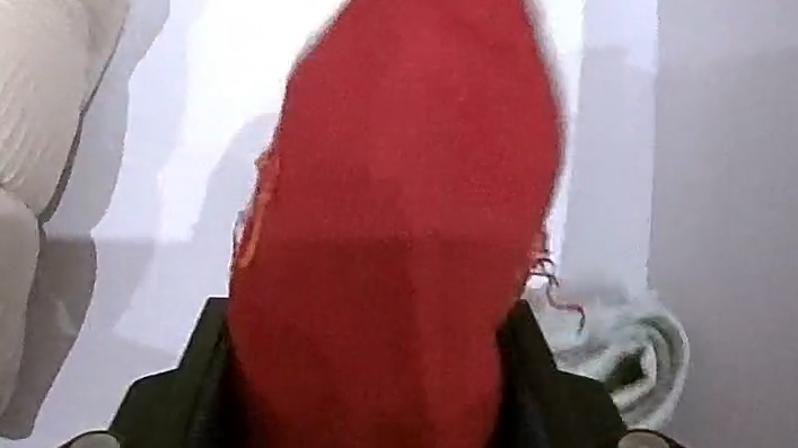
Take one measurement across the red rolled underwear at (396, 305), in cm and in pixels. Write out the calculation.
Real size ≈ 4.0 cm
Endpoints: (228, 280), (503, 322)
Apparent size = √((503 - 228)² + (322 - 280)²) = 278 px
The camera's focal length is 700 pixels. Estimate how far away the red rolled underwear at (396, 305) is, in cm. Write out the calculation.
Depth = focal length · real size / apparent size = 700 · 4.0 / 278 = 10.1 cm
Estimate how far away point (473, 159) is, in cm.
10.5
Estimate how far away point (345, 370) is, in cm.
9.1
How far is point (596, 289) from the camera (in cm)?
20.3
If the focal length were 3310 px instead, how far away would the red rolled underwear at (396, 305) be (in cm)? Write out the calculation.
Depth = focal length · real size / apparent size = 3310 · 4.0 / 278 = 47.6 cm
